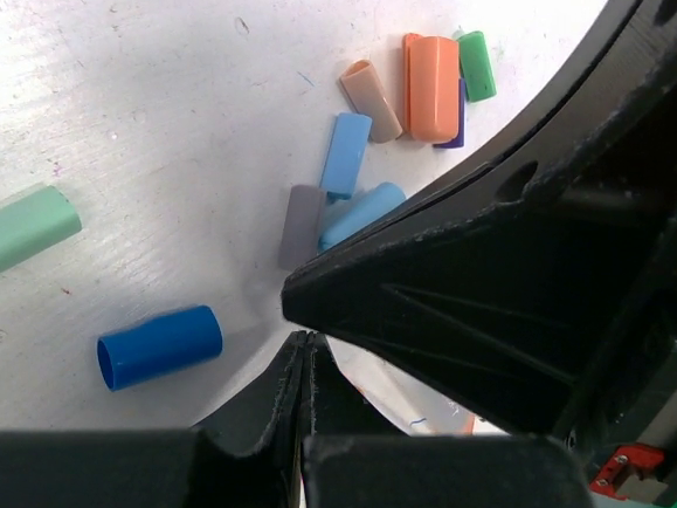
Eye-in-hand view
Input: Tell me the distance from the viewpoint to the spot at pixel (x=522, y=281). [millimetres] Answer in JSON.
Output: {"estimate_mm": 95}
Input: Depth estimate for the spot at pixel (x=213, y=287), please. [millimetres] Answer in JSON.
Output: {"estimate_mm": 144}
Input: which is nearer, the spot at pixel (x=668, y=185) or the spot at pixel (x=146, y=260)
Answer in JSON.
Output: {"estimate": "spot at pixel (x=668, y=185)"}
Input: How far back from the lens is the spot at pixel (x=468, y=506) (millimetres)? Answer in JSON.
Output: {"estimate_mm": 30}
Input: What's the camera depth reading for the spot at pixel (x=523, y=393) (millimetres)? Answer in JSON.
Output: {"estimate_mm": 110}
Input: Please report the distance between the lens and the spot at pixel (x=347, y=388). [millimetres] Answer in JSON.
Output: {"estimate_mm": 97}
